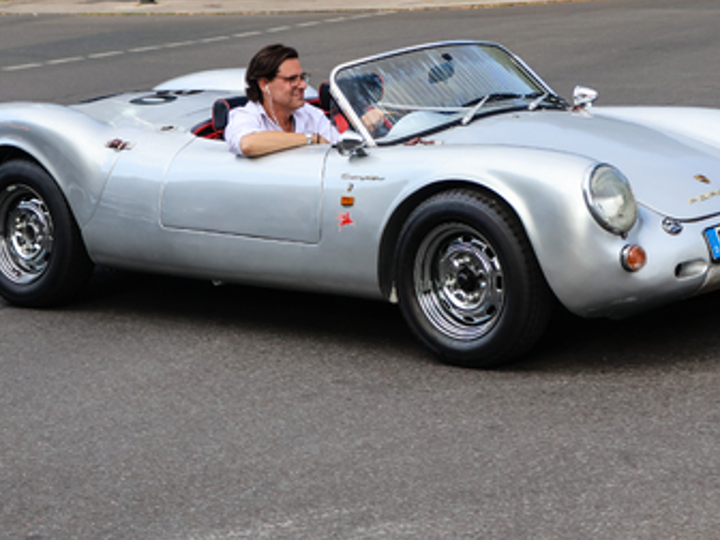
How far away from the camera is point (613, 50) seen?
15.4 metres

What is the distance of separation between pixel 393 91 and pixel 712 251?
1.45 metres

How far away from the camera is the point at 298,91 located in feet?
21.0

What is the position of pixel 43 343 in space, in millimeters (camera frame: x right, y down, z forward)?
(-1206, 281, 6391)

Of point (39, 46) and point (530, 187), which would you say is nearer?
point (530, 187)

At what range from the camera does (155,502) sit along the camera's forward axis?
14.9 ft

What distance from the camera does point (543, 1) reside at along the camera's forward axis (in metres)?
21.9

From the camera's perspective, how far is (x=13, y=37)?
766 inches

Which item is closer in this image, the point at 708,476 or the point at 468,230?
the point at 708,476

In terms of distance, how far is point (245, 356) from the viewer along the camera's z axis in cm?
605

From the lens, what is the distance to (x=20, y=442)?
16.9 ft

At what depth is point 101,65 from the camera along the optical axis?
16142 millimetres

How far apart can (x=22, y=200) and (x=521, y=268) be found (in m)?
2.53

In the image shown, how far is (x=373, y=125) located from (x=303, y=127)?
21.5 inches

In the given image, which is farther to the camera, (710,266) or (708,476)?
(710,266)

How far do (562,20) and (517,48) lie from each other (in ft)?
10.2

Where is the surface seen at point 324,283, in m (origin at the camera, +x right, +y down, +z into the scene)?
(-0.13, 0.05, 5.99)

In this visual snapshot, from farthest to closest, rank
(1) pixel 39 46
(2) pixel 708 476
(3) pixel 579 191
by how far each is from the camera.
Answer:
(1) pixel 39 46
(3) pixel 579 191
(2) pixel 708 476

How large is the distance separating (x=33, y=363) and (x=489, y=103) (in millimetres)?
1977

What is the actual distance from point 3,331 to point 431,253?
1917 millimetres

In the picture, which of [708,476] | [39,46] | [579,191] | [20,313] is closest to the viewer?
[708,476]

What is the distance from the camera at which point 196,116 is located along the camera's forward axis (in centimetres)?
697

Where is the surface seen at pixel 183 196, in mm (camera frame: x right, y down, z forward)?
(-674, -284, 6326)
